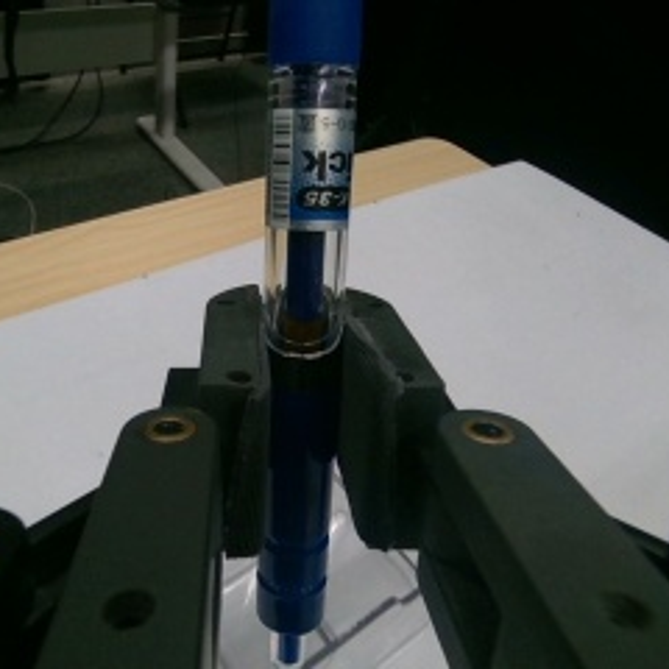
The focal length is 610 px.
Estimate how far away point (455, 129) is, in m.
1.20
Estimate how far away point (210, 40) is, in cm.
218.4
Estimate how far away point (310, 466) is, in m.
0.10
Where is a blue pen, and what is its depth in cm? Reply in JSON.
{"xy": [299, 558], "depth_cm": 10.9}
